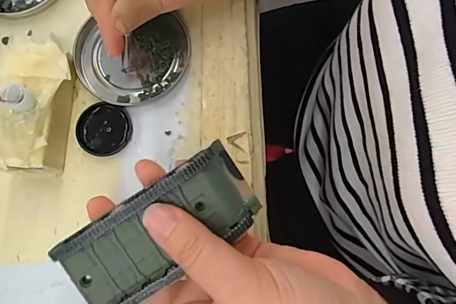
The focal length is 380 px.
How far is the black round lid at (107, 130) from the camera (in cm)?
25.6
